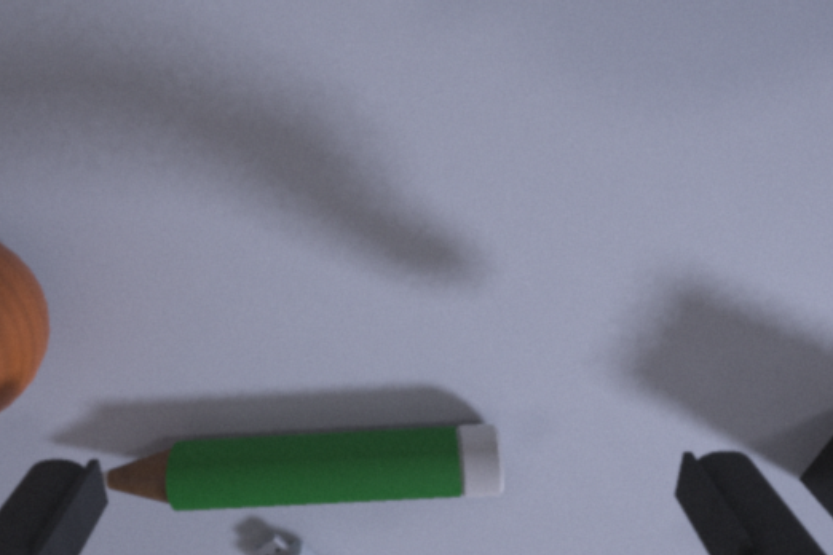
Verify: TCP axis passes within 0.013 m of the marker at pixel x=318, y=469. No
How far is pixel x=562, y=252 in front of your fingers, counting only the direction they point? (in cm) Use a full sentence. Looking down the gripper's axis, the fingertips are behind pixel x=562, y=252 by 3.9 cm.
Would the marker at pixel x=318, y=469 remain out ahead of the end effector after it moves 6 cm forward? No
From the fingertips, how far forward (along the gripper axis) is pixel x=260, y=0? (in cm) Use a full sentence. For the fingertips to be even with pixel x=260, y=0, the arm must advance 4.1 cm.
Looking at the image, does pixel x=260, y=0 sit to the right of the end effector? No
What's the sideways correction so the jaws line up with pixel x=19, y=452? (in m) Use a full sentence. The left/right displacement of pixel x=19, y=452 relative to the tool tip is 0.094 m left.
